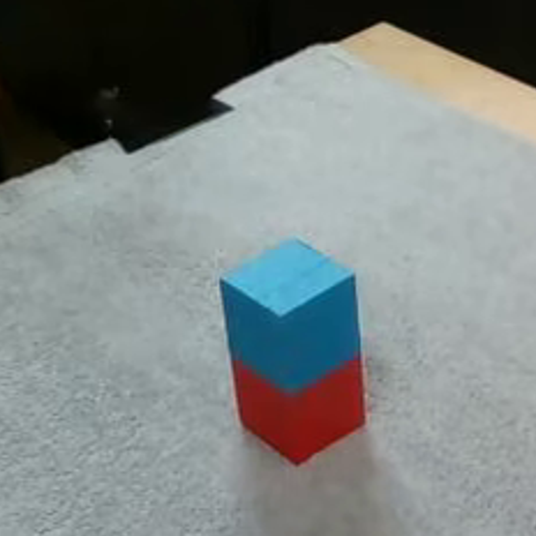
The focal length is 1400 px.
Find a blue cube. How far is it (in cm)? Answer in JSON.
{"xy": [292, 315], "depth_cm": 54.1}
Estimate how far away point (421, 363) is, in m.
0.630
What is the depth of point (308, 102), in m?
0.827
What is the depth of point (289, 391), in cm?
56.4
